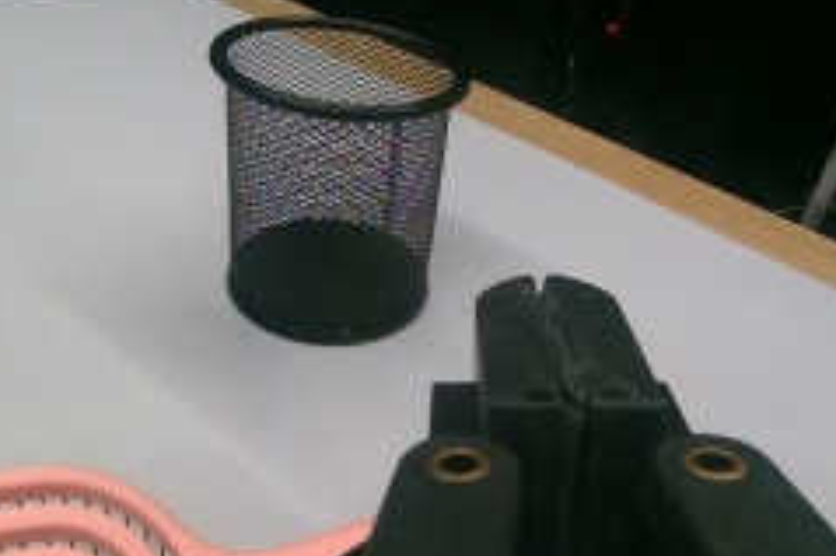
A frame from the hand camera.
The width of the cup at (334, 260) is 0.075 m.
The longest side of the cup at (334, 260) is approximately 0.126 m.
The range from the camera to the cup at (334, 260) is 0.274 m.
